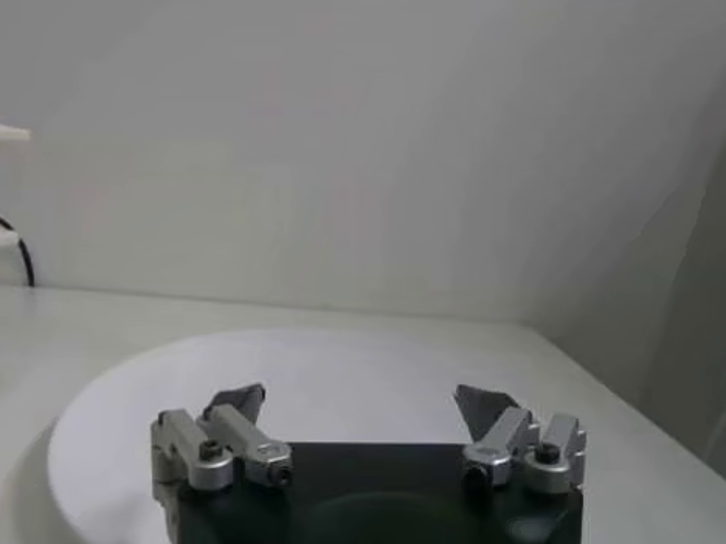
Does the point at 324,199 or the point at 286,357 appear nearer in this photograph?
the point at 286,357

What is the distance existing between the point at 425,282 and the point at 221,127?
0.307m

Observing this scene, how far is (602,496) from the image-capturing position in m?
0.335

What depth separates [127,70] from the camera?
0.560 metres

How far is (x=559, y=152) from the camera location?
628 millimetres

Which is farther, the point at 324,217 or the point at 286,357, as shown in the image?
the point at 324,217

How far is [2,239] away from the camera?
281mm

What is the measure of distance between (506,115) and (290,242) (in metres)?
0.294

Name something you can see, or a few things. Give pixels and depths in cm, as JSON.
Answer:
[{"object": "plate", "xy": [303, 368], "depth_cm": 44.9}]

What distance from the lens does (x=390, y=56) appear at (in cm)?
58.1

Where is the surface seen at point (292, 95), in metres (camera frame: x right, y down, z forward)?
(-0.080, -0.200, 0.581)

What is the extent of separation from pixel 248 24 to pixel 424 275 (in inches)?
13.87

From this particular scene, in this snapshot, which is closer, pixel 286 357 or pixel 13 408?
pixel 13 408

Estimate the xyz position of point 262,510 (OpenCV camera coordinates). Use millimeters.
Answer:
(-26, 62, 130)

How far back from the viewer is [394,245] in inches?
25.00

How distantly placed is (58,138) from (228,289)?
0.841 feet

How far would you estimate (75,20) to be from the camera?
1.783 feet

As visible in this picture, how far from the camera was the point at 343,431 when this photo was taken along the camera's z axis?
36.8cm
